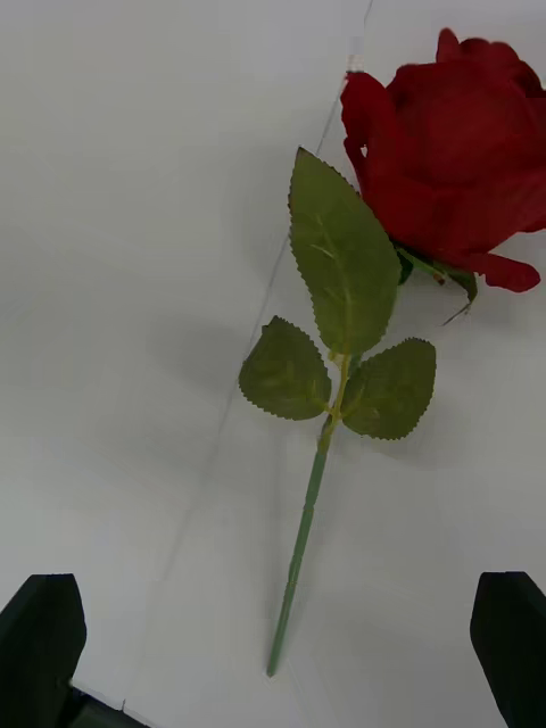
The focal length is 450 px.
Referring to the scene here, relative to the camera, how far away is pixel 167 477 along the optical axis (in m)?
0.249

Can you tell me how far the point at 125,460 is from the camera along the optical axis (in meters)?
0.253

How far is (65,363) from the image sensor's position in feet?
0.817

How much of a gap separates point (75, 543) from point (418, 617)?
20.4 centimetres

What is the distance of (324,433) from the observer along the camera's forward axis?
0.215 m

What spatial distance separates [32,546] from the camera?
0.934ft

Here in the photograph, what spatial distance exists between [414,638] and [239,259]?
21.8 centimetres

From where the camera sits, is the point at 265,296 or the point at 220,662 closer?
the point at 265,296

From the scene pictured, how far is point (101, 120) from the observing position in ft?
0.704

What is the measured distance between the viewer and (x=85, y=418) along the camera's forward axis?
253mm

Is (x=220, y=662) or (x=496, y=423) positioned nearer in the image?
(x=496, y=423)

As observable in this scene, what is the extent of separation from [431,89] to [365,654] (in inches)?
10.51

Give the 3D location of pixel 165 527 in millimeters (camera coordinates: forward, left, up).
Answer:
(257, 59, -93)

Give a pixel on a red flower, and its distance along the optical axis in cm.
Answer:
(454, 160), 12.4 cm

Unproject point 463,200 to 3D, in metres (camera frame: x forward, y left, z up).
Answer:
(0.128, -0.057, 0.048)

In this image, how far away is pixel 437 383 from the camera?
0.674 ft

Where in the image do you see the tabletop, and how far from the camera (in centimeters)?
[125,228], 22.4 centimeters

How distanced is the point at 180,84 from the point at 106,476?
20.8 cm

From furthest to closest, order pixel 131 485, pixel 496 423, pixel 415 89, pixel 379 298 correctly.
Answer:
pixel 131 485 > pixel 496 423 > pixel 379 298 > pixel 415 89
